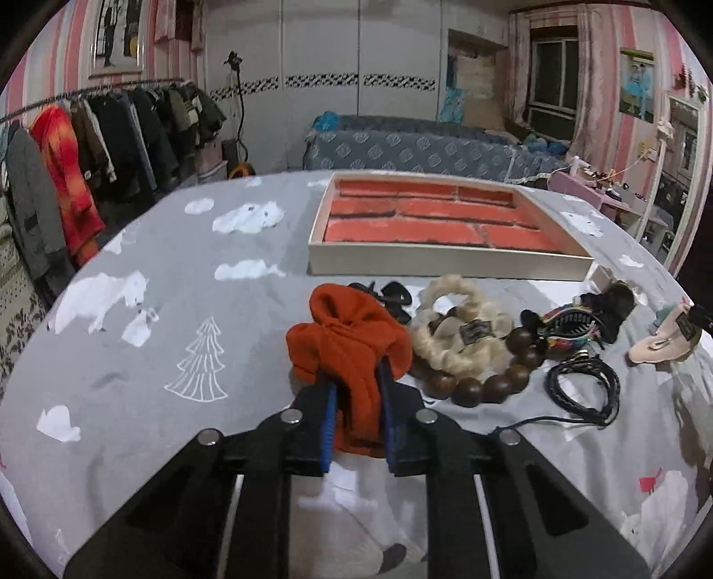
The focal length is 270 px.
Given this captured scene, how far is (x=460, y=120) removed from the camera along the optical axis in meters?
2.888

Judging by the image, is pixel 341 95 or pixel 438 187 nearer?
pixel 438 187

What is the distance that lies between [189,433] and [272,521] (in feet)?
0.450

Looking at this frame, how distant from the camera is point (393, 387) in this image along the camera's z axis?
0.093m

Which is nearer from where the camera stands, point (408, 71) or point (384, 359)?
point (384, 359)

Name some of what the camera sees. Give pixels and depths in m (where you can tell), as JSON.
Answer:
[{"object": "brown bead bracelet", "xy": [490, 379]}, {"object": "table", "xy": [178, 312], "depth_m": 0.215}, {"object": "cream tray", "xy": [446, 263], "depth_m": 0.248}, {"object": "cream scrunchie", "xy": [455, 332], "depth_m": 0.177}, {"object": "multicoloured clip", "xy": [571, 328], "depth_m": 0.167}, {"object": "orange scrunchie", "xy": [348, 343], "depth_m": 0.107}]

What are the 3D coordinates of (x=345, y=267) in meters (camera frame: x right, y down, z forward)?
(-0.011, -0.024, 0.253)

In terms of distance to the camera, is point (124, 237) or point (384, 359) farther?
point (124, 237)

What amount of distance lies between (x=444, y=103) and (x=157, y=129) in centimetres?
320.6

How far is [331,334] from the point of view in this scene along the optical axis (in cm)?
11.1

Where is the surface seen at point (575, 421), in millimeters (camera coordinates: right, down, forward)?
(143, 84, 121)

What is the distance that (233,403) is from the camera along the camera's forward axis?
152mm

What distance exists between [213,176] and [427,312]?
2.984m

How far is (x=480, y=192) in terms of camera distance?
427 millimetres

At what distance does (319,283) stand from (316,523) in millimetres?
195

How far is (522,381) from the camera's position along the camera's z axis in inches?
5.96

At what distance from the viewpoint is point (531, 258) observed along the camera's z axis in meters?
0.238

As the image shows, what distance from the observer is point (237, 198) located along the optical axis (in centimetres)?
42.3
